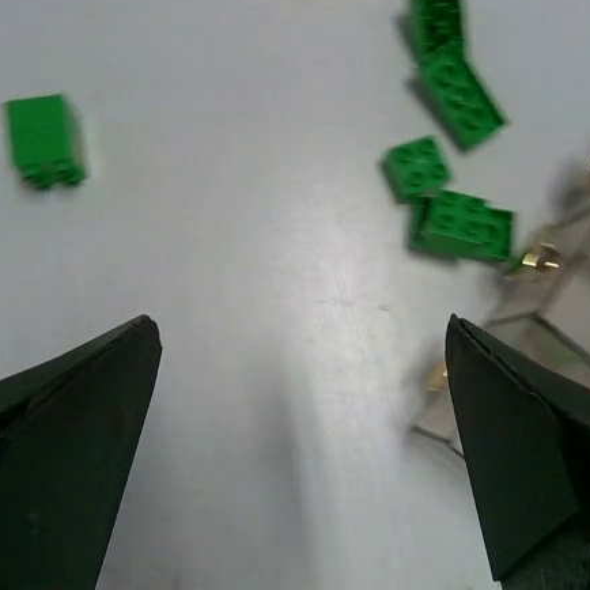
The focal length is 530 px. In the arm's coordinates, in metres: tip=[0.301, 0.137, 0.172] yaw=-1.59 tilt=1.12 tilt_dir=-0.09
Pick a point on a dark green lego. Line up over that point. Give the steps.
Dark green lego: pixel (41, 124)
Spot straight below the gripper: (271, 364)
Error right in the picture ≈ -0.130 m
Error up in the picture ≈ 0.124 m
Picture right, in the arm's axes = (cos(yaw), sin(yaw)) = (cos(-1.59), sin(-1.59)) = (-0.019, -1.000)
Picture up, in the arm's axes = (-sin(yaw), cos(yaw)) = (1.000, -0.019)
Move = error right × picture right + error up × picture up = -0.130 × (-0.019, -1.000) + 0.124 × (1.000, -0.019) = (0.126, 0.128) m
Target = tip + move = (0.301, 0.137) + (0.126, 0.128) = (0.427, 0.265) m
Distance to move = √(0.126² + 0.128²) = 0.180 m
Lined up to begin with (within 0.02 m)? 0.180 ≥ 0.02, so no
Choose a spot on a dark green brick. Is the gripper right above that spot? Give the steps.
Dark green brick: pixel (466, 108)
Spot straight below the gripper: (271, 364)
Error right in the picture ≈ 0.120 m
Error up in the picture ≈ 0.165 m
Picture right, in the arm's axes = (cos(yaw), sin(yaw)) = (cos(-1.59), sin(-1.59)) = (-0.019, -1.000)
Picture up, in the arm's axes = (-sin(yaw), cos(yaw)) = (1.000, -0.019)
Move = error right × picture right + error up × picture up = 0.120 × (-0.019, -1.000) + 0.165 × (1.000, -0.019) = (0.163, -0.123) m
Target = tip + move = (0.301, 0.137) + (0.163, -0.123) = (0.464, 0.014) m
Distance to move = √(0.163² + (-0.123)²) = 0.204 m
Lined up (within 0.02 m)? 0.204 ≥ 0.02, so no
